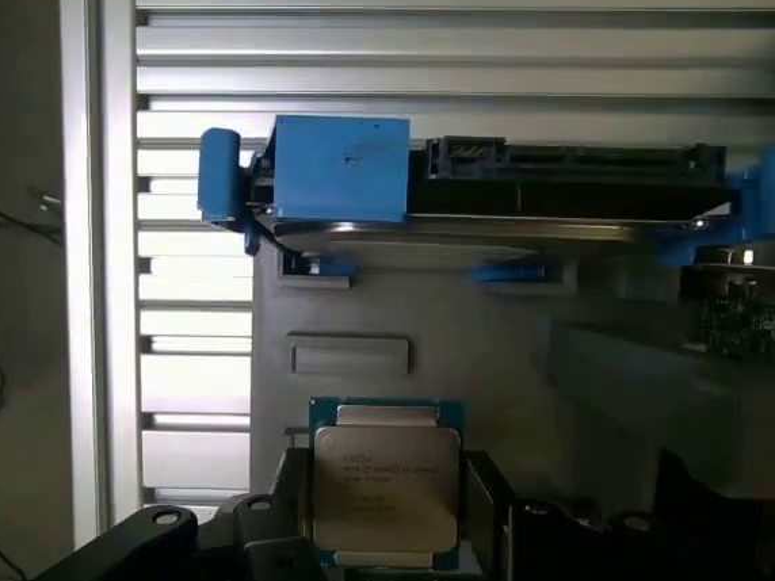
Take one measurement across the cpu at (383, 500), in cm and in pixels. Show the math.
Physical span ≈ 4.4 cm
Edges: (382, 565), (386, 400)
Span in pixels = √((386 - 382)² + (565 - 400)²) = 165 px
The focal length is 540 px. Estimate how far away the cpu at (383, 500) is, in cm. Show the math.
Depth = focal length × physical span / span in pixels = 540 × 4.4 / 165 = 14.4 cm
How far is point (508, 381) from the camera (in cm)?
25.8
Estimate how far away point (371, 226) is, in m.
0.11
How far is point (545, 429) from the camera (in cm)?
25.9
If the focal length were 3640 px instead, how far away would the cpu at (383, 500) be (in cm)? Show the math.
Depth = focal length × physical span / span in pixels = 3640 × 4.4 / 165 = 97.1 cm
